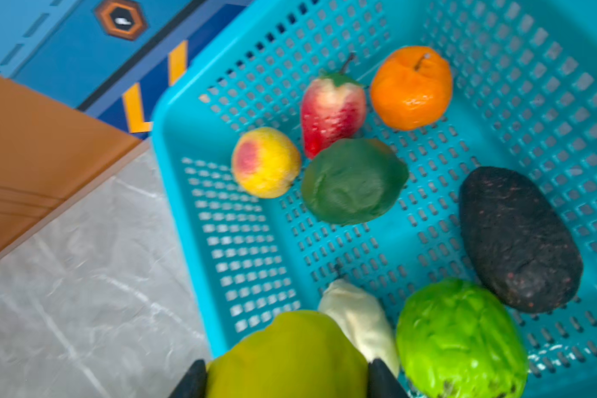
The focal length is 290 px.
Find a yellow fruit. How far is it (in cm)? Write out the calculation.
Location: (266, 160)
Edge pixels: (236, 143), (293, 181)
Span in the image = √((293 − 236)² + (181 − 143)²) = 69 px
True span ≈ 6.0 cm
Distance = focal length × true span / span in the image = 290 × 6.0 / 69 = 25.2 cm
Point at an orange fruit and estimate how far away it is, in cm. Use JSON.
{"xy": [412, 86], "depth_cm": 22.2}
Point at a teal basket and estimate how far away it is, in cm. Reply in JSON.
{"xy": [578, 106], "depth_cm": 15.3}
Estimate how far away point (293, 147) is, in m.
0.27
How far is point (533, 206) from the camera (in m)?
0.18
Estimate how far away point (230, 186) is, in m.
0.28
